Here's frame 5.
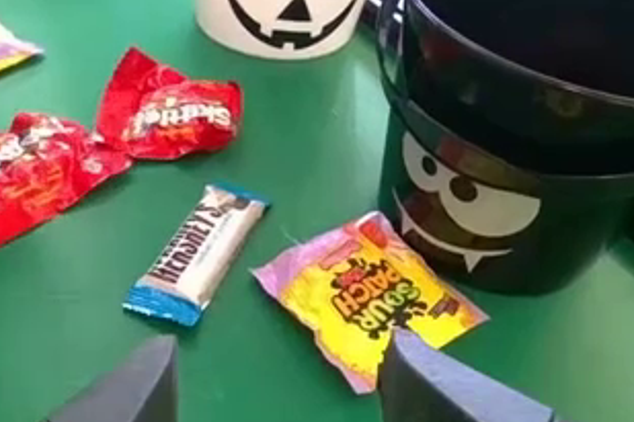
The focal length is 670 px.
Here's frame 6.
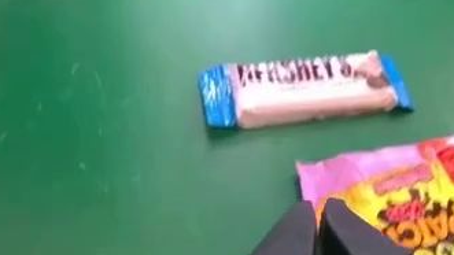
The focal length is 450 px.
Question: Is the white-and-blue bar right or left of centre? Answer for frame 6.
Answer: right

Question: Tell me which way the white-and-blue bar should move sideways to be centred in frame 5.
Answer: right

